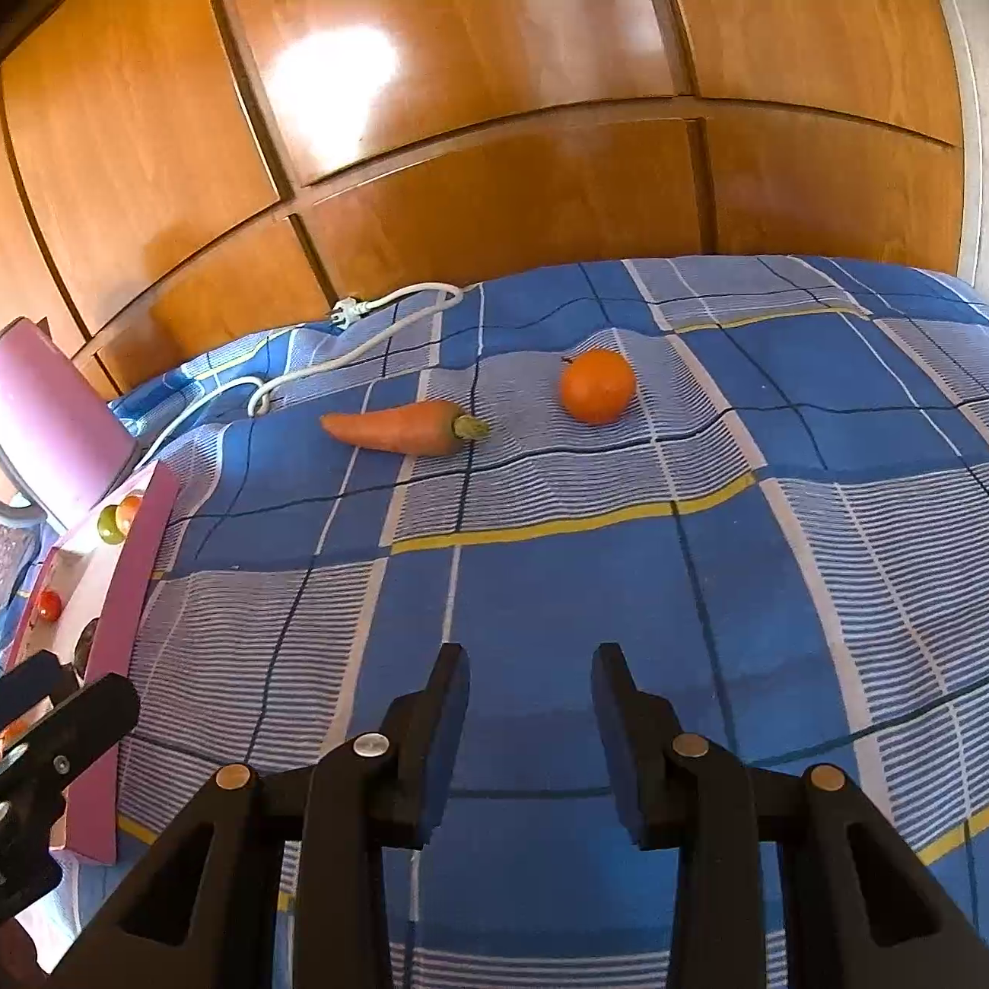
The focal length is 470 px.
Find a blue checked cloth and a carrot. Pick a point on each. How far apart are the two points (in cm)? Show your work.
Blue checked cloth: at (858, 526), depth: about 15.8 cm
Carrot: at (435, 427), depth: about 23.3 cm
Gap across the image: about 19.0 cm
Depth gap = 23.3 - 15.8 = 7.5 cm
Distance = sqrt(gap across the image^2 + depth gap^2) = sqrt(19.0^2 + 7.5^2) = 20.4 cm
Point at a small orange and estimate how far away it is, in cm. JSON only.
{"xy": [596, 383], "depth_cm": 21.7}
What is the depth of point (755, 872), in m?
0.046
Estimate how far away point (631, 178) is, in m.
0.339
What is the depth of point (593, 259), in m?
0.404
